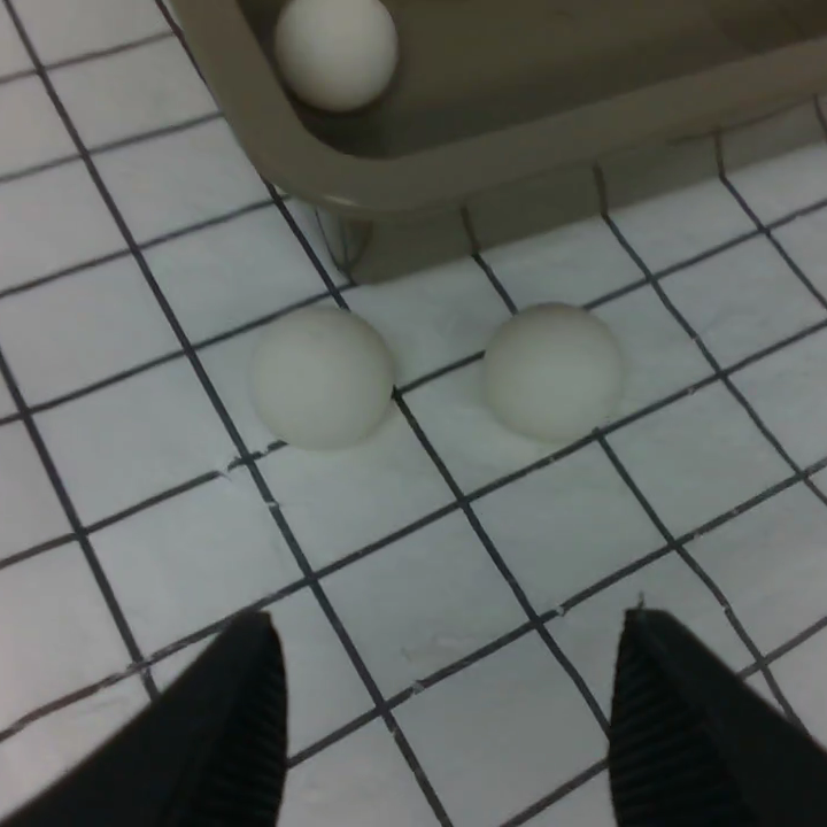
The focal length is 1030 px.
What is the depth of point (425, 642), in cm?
27.6
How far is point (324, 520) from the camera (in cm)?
28.8
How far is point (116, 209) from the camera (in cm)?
32.8
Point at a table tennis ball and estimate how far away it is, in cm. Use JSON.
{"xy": [550, 363], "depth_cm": 28.6}
